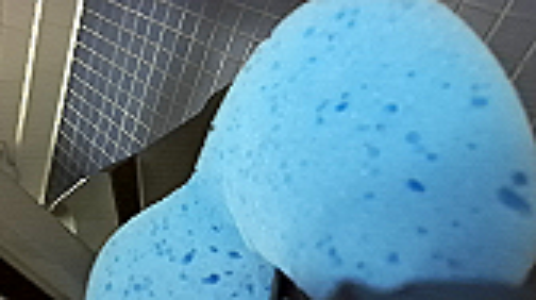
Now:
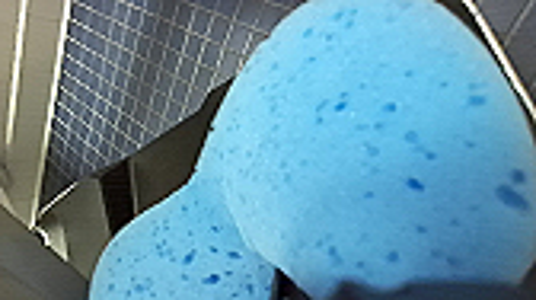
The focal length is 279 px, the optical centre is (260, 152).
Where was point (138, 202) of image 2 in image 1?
[144, 198]
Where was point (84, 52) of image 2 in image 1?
[93, 57]
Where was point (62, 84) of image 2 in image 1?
[71, 87]
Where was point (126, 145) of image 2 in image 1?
[131, 145]
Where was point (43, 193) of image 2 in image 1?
[49, 190]
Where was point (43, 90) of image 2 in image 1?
[52, 93]
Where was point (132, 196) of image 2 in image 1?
[138, 191]
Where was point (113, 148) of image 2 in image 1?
[119, 148]
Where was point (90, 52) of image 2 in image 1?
[99, 57]
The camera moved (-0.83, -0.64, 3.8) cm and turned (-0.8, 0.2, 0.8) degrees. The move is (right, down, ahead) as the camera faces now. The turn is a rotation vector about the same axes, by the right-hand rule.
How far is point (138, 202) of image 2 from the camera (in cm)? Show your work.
Same point in image 1: (144, 198)
Lens distortion: small
With the camera's turn undone = (144, 198) rotated by (0.8, -0.2, -0.8) degrees = (144, 196)
Shift in x = 144 - 138 = 6 px, too small to triangulate
Depth ≈ 38.9 cm
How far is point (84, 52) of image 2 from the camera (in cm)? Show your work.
Same point in image 1: (93, 57)
Lens distortion: small
With the camera's turn undone = (93, 57) rotated by (0.8, -0.2, -0.8) degrees = (90, 55)
Shift in x = 90 - 84 = 6 px, too small to triangulate
Depth ≈ 79.9 cm
